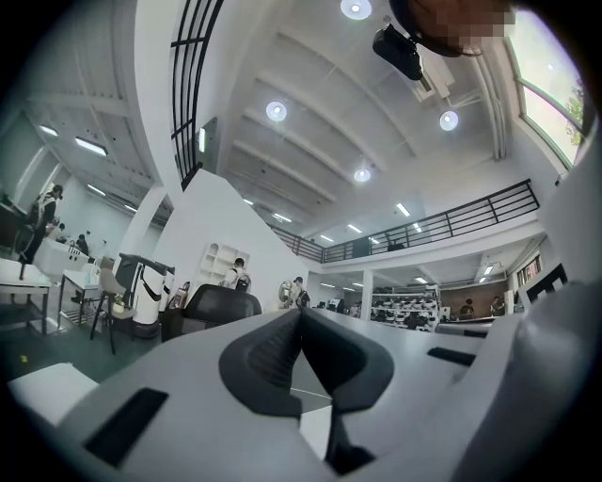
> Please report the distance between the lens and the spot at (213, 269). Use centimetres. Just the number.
274
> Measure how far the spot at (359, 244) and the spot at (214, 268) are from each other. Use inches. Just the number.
181
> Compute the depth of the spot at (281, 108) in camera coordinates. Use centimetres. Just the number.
276
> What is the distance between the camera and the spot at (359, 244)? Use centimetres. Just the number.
496
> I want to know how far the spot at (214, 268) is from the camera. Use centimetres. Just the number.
276
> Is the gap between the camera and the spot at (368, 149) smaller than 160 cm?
Nope
